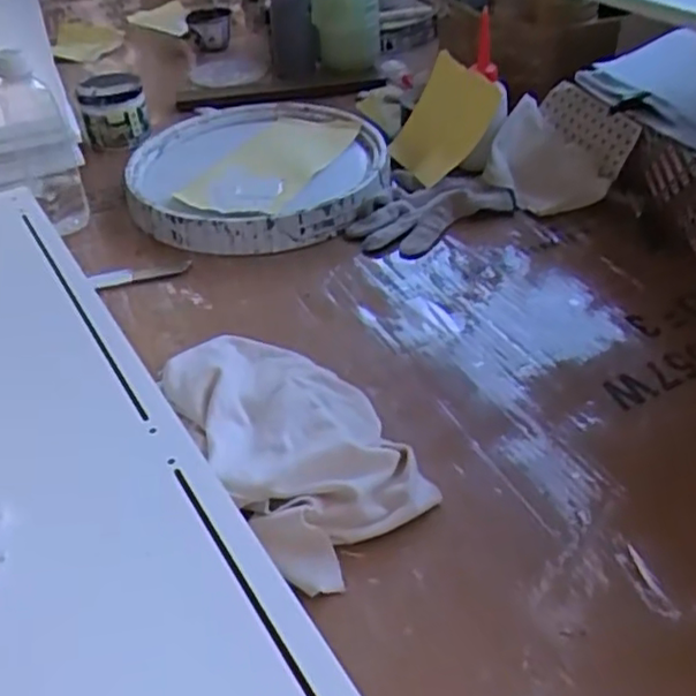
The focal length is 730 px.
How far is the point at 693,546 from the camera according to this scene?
0.432 meters

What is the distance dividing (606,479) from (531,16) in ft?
1.707

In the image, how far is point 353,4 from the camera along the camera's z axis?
922 millimetres

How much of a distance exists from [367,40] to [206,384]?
627mm

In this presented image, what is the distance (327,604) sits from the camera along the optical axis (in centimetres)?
42.3

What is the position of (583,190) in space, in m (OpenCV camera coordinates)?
(0.233, -0.156, 0.717)

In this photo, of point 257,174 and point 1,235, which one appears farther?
point 257,174

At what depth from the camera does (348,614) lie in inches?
16.44

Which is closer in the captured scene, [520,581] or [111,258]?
[520,581]

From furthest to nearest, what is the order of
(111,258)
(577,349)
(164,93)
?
(164,93)
(111,258)
(577,349)

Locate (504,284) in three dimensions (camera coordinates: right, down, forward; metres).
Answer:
(0.142, -0.058, 0.659)

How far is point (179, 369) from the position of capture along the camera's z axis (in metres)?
0.568

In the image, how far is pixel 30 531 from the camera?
41.0cm

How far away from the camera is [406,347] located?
60.2cm

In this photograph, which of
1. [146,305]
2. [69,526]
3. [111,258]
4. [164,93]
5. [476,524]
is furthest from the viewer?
[164,93]

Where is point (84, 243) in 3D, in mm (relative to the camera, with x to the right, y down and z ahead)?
(-281, -111, 773)

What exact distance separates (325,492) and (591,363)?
0.807 ft

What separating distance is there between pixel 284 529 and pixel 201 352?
19.0 centimetres

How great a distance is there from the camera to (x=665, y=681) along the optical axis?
1.227 feet

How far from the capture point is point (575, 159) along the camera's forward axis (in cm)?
72.2

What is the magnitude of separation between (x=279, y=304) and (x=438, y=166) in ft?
0.802

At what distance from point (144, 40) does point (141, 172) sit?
0.570m

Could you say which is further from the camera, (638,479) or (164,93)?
(164,93)
